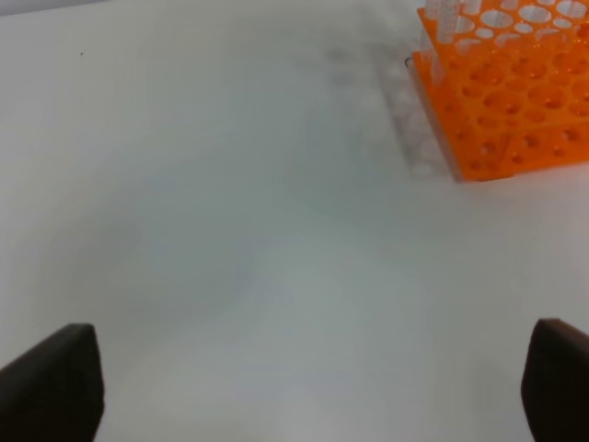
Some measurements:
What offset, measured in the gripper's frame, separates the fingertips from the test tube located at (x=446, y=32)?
114 mm right, 41 mm up and 362 mm forward.
